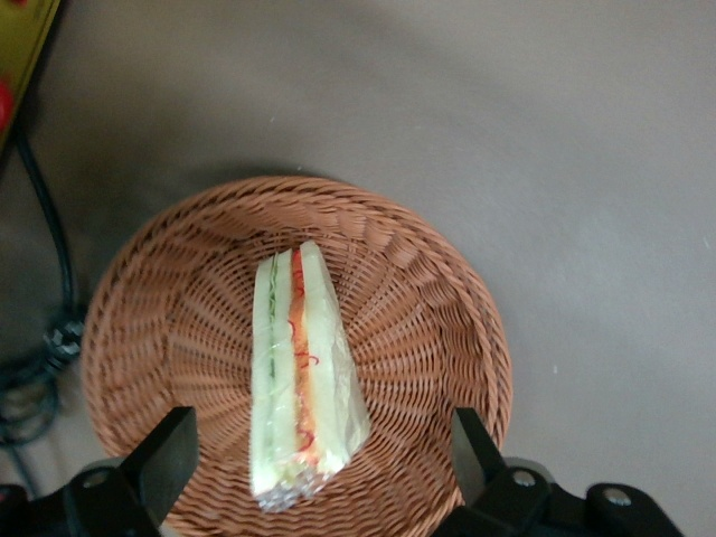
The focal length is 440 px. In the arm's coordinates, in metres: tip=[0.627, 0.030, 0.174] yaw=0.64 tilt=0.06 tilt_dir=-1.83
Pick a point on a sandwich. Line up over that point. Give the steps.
Sandwich: pixel (299, 375)
Going straight down, the gripper lands at: (352, 303)
Gap right in the picture ≈ -0.026 m
Gap up in the picture ≈ -0.019 m
Picture right, in the arm's axes = (cos(yaw), sin(yaw)) = (cos(0.64), sin(0.64)) = (0.802, 0.597)
Picture up, in the arm's axes = (-sin(yaw), cos(yaw)) = (-0.597, 0.802)
Move = gap right × picture right + gap up × picture up = -0.026 × (0.802, 0.597) + (-0.019) × (-0.597, 0.802) = (-0.010, -0.031) m
Goal = tip + move = (0.627, 0.030) + (-0.010, -0.031) = (0.617, -0.001) m
Distance to move = √((-0.010)² + (-0.031)²) = 0.033 m
Lined up before the move (within 0.02 m)? 0.033 ≥ 0.02, so no
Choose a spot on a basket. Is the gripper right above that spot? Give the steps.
Basket: pixel (448, 337)
Going straight down, the gripper lands at: (352, 303)
Gap right in the picture ≈ 0.069 m
Gap up in the picture ≈ -0.026 m
Picture right, in the arm's axes = (cos(yaw), sin(yaw)) = (cos(0.64), sin(0.64)) = (0.802, 0.597)
Picture up, in the arm's axes = (-sin(yaw), cos(yaw)) = (-0.597, 0.802)
Move = gap right × picture right + gap up × picture up = 0.069 × (0.802, 0.597) + (-0.026) × (-0.597, 0.802) = (0.071, 0.020) m
Goal = tip + move = (0.627, 0.030) + (0.071, 0.020) = (0.698, 0.050) m
Distance to move = √(0.071² + 0.020²) = 0.074 m
Lined up (within 0.02 m)? 0.074 ≥ 0.02, so no
